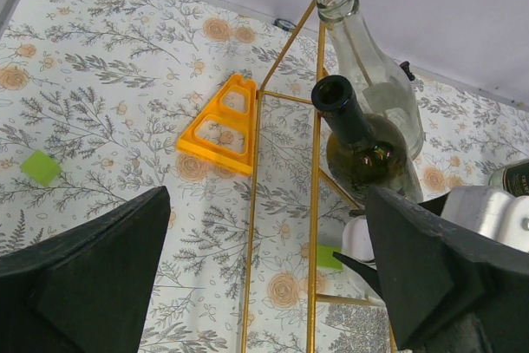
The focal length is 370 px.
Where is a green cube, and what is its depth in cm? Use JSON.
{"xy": [41, 167], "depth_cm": 37.4}
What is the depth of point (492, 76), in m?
0.650
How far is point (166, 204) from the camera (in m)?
0.144
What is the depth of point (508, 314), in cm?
6.1
